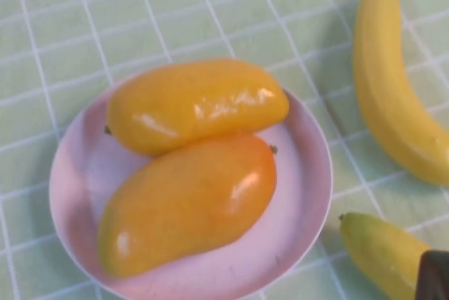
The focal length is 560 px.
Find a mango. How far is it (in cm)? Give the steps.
Location: (173, 106)
Endpoints: (107, 123), (277, 82)
Span in the image = √((277 − 107)² + (123 − 82)²) = 175 px
Actual span ≈ 11.2 cm
Depth = focal length × actual span ÷ span in the image = 560 × 11.2 ÷ 175 = 35.8 cm
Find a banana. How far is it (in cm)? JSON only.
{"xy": [414, 140], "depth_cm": 35.6}
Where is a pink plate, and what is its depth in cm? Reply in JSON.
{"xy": [90, 165], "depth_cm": 38.7}
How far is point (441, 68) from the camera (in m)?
0.419
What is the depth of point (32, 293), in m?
0.351
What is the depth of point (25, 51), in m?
0.438
